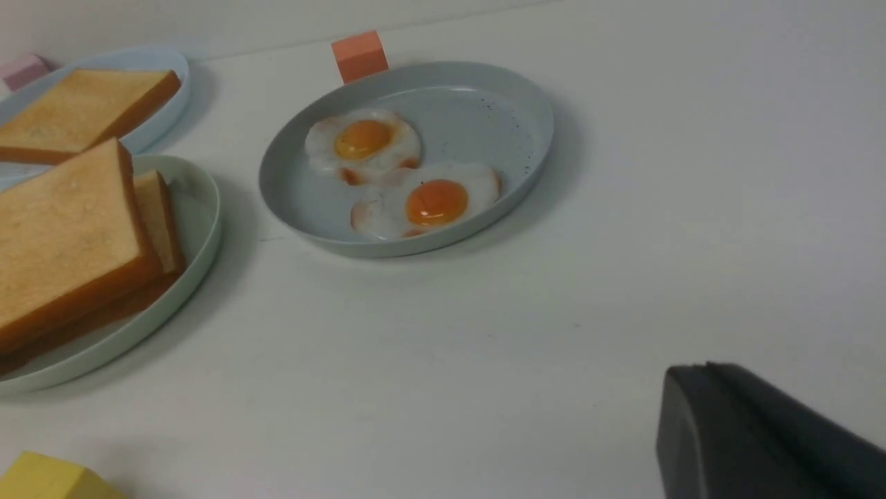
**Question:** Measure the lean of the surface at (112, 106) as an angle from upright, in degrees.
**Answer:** 89

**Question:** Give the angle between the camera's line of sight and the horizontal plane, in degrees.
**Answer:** 43

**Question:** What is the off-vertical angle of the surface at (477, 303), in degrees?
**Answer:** 90

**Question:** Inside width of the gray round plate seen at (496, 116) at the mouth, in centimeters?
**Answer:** 18.0

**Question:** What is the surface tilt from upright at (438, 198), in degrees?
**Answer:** 84

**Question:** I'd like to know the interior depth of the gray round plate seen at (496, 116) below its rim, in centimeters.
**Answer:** 1.6

